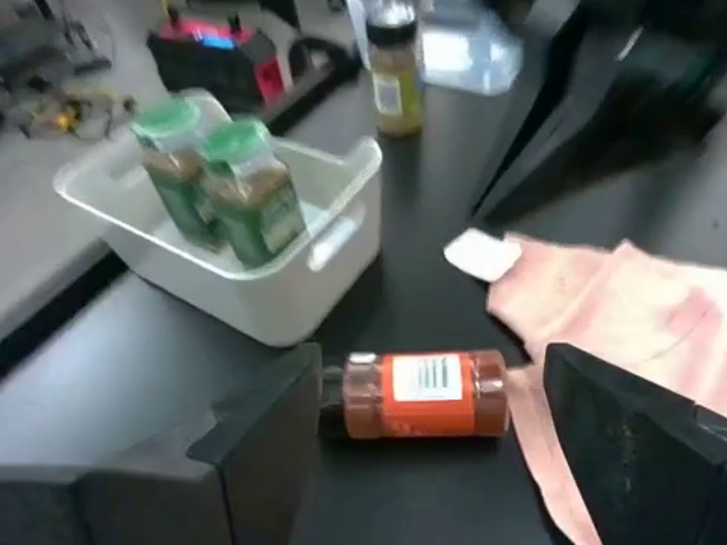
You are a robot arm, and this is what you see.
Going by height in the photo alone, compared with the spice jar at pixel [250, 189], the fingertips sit lower.
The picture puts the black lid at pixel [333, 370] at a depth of 270 millimetres.
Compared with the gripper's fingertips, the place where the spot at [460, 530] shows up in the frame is lower.
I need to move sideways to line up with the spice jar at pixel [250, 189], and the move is 96 millimetres left.
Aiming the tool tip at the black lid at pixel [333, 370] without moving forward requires 42 millimetres left and 85 millimetres down.
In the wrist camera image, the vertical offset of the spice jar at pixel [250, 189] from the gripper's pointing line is 3 millimetres up.
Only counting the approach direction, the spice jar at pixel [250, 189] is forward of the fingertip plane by 201 millimetres.
